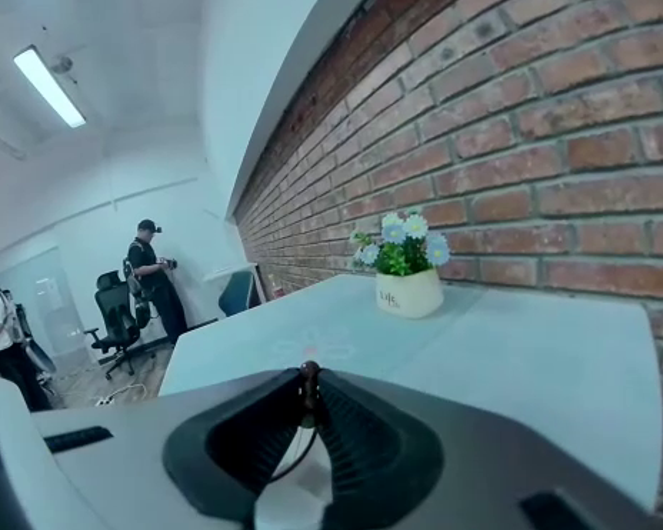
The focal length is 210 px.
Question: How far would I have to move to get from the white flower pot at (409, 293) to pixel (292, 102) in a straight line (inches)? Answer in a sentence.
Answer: Taking depth into account, the white flower pot at (409, 293) and pixel (292, 102) are 32.8 inches apart.

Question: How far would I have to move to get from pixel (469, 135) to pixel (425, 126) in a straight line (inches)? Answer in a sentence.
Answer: Taking depth into account, pixel (469, 135) and pixel (425, 126) are 3.8 inches apart.

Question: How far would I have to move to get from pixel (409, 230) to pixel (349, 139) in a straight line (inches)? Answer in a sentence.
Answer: Taking depth into account, pixel (409, 230) and pixel (349, 139) are 16.1 inches apart.

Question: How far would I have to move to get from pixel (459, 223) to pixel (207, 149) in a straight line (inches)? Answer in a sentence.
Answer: Taking depth into account, pixel (459, 223) and pixel (207, 149) are 112.4 inches apart.

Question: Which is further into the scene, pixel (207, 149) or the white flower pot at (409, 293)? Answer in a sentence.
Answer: Of pixel (207, 149) and the white flower pot at (409, 293), the more remote from the camera is pixel (207, 149).

